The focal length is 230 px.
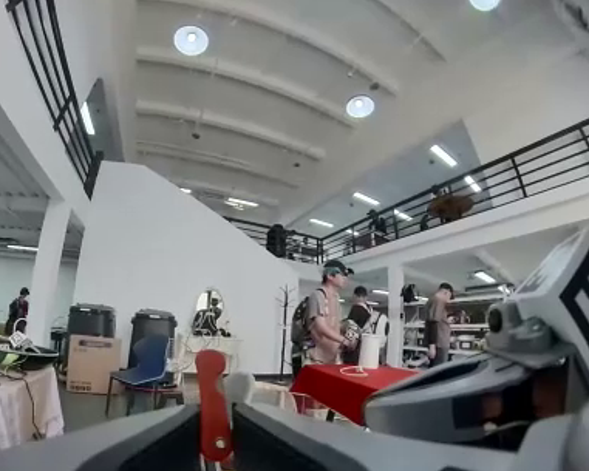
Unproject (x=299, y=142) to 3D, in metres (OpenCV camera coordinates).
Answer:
(0.211, -2.716, 7.096)

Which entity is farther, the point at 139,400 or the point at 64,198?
the point at 64,198

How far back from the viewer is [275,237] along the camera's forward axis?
6535 mm

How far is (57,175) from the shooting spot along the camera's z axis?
5.841ft

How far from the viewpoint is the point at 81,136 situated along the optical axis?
8.570 ft

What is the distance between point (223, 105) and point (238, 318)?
16.879ft

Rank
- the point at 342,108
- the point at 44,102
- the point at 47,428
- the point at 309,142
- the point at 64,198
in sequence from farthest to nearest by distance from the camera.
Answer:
1. the point at 309,142
2. the point at 342,108
3. the point at 64,198
4. the point at 44,102
5. the point at 47,428

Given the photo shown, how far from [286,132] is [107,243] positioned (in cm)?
551.0

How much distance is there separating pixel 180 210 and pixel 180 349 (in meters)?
2.346

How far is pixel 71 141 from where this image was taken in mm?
2296

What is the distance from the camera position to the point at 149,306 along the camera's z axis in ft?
9.569

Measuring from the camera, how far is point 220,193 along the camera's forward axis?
8238 mm

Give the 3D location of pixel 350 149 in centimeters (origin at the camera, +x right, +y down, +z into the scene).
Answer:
(159.2, -240.9, 685.0)

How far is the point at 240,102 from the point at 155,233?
409.7cm

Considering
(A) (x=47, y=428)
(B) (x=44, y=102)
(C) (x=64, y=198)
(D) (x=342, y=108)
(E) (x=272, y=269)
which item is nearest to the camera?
(A) (x=47, y=428)

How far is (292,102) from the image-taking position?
587.1 cm

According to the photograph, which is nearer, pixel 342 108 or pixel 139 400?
pixel 139 400

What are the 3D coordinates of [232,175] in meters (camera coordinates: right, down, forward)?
(-1.978, -2.082, 7.811)

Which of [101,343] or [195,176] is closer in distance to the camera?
[101,343]

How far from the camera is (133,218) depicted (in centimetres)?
324.9

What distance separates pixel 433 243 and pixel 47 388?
18.010ft

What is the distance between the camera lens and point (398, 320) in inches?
176.57

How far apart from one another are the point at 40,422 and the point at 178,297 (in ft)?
9.434
